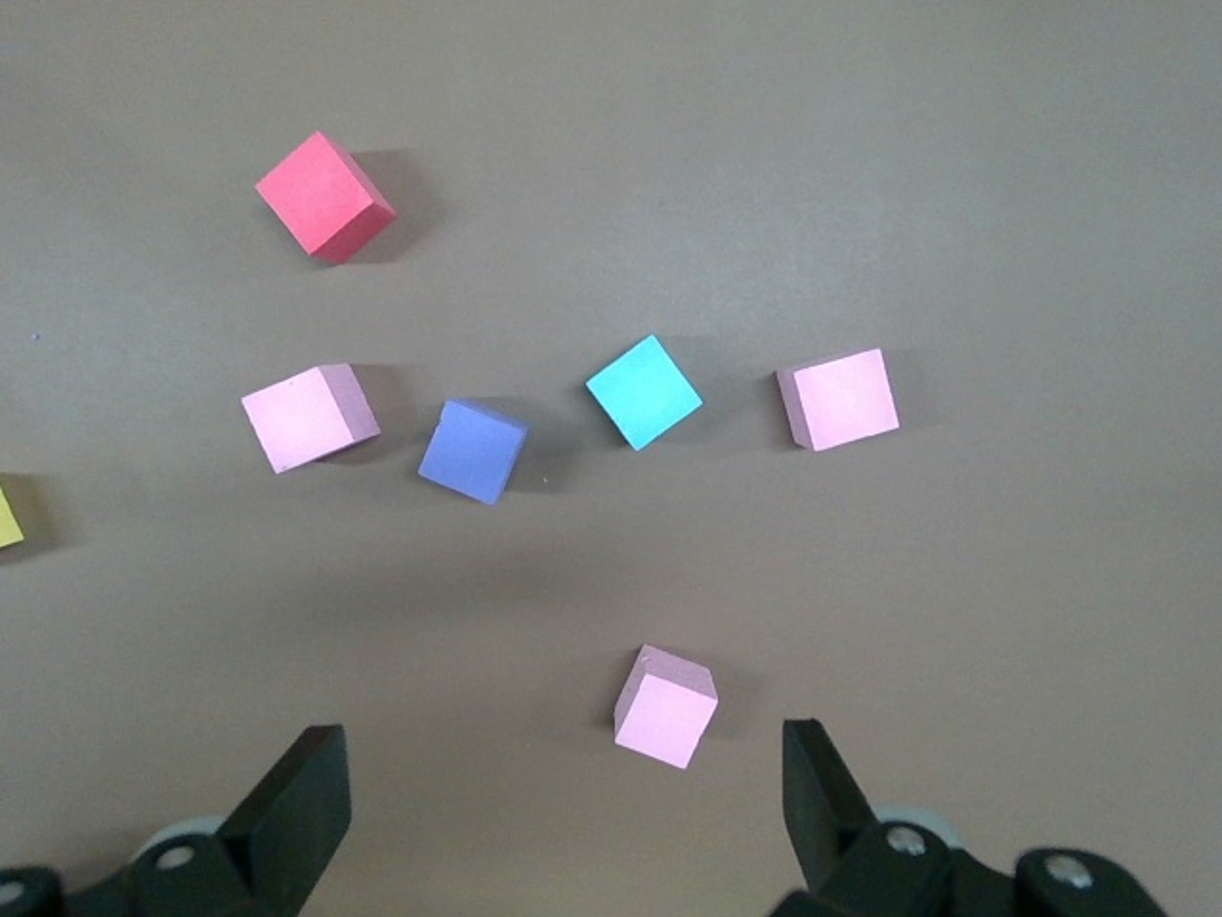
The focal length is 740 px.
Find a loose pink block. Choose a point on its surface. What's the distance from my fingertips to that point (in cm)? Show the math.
Where the fingertips would meet: at (566, 730), depth ≈ 16.4 cm
Loose pink block: at (669, 707), depth ≈ 55.1 cm
Ahead = object depth − fingertip depth = 55.1 − 16.4 = 38.7 cm
Right of the fingertips ≈ 5.1 cm
Down from the fingertips ≈ 12.4 cm
Total distance = √(ahead² + right² + down²) = √(38.7² + 5.1² + 12.4²) = 41.0 cm
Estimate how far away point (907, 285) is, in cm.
56.4
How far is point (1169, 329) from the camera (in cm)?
56.6
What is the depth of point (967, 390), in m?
0.575
